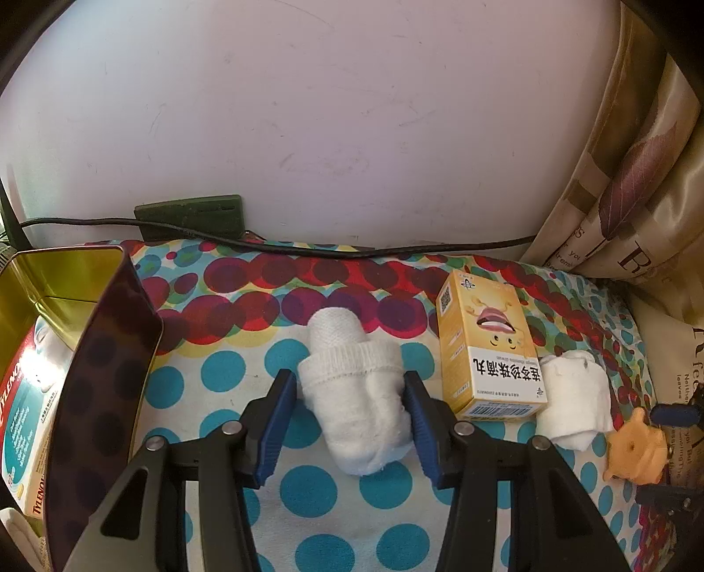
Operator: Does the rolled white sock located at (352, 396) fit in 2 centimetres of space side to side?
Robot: No
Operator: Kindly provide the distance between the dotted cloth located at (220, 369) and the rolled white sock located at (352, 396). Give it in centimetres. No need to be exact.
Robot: About 7 centimetres
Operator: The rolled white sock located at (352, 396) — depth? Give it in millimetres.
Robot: About 91 millimetres
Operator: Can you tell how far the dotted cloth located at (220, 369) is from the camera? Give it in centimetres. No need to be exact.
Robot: About 12 centimetres
